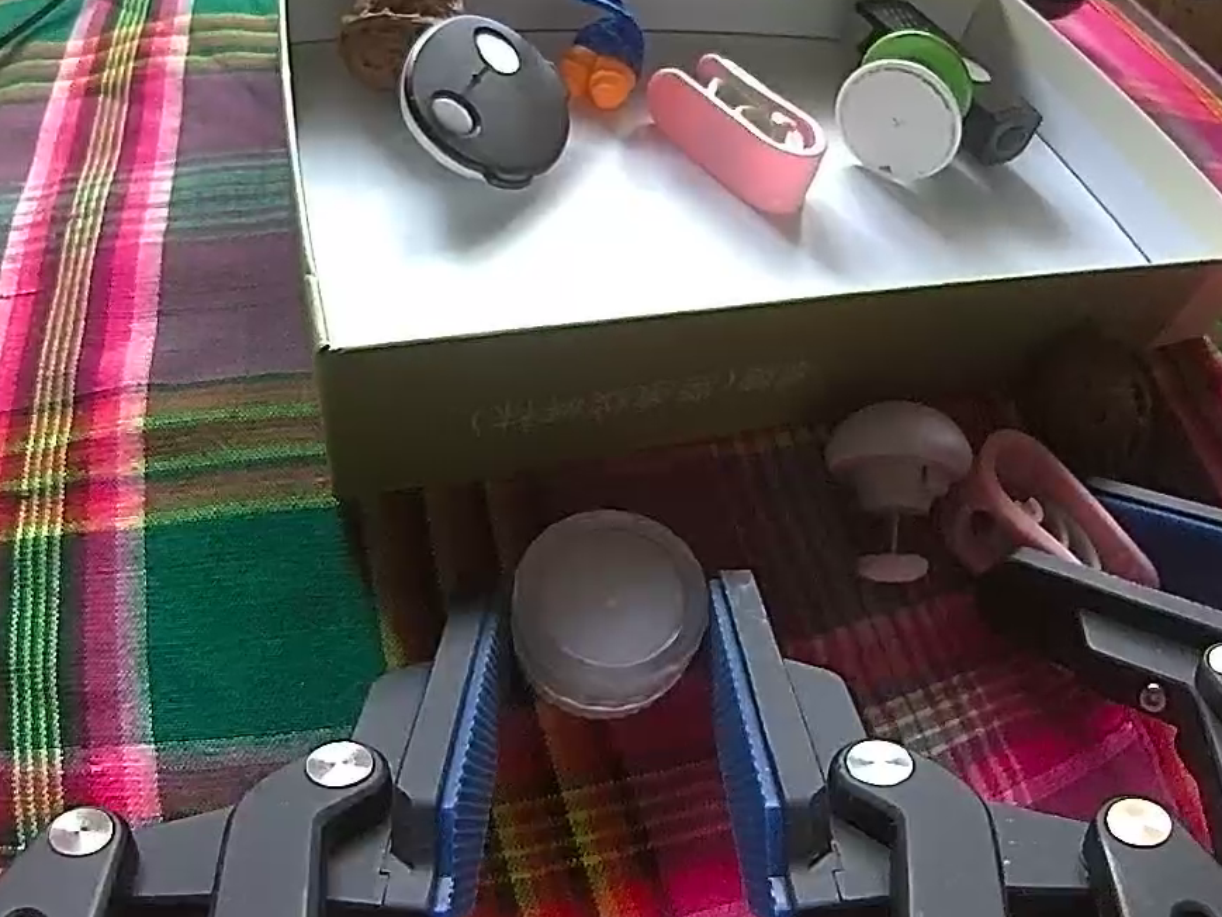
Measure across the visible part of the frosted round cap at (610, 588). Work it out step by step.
Real size ≈ 2.9 cm
Edges: (610, 509), (610, 719)
Size in pixels = 719 − 509 = 210 px
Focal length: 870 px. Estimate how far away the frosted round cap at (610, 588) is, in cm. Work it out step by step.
Distance = focal length × real size ÷ size in pixels = 870 × 2.9 ÷ 210 = 12.0 cm
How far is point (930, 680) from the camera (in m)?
0.134
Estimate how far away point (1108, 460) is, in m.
0.157
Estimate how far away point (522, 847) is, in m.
0.107
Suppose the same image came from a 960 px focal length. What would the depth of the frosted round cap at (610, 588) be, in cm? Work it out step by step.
Distance = focal length × real size ÷ size in pixels = 960 × 2.9 ÷ 210 = 13.3 cm
